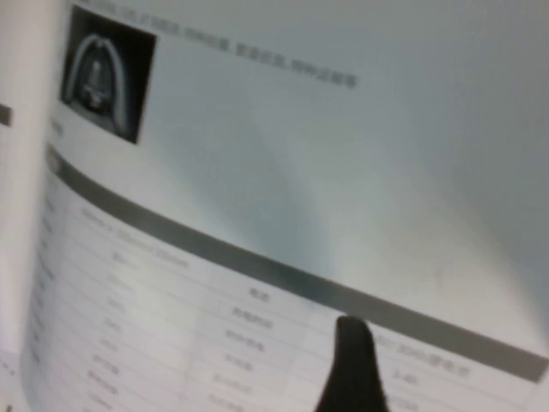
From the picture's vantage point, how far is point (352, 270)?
0.142m

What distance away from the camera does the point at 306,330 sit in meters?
0.150

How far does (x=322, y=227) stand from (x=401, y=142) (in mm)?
30

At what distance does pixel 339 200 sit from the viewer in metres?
0.138

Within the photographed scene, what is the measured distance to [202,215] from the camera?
6.04 inches

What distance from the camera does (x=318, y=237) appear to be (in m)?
0.142

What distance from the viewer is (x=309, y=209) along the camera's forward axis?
141 millimetres

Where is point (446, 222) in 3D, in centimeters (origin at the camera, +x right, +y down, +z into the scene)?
(4.3, 0.1, 13.1)

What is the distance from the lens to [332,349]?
14.9 cm

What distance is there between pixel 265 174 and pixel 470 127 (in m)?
0.053

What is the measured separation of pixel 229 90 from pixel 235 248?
45 mm

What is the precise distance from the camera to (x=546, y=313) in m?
0.128

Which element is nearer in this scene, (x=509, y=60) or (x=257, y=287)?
(x=509, y=60)

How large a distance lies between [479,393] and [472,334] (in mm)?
17

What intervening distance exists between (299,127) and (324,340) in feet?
0.199

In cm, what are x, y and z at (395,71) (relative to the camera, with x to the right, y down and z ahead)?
(2.9, -3.5, 12.6)

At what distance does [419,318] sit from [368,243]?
0.024 meters

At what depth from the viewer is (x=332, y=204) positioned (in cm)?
13.9

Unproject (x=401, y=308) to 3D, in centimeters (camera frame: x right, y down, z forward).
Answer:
(3.4, 2.5, 14.0)
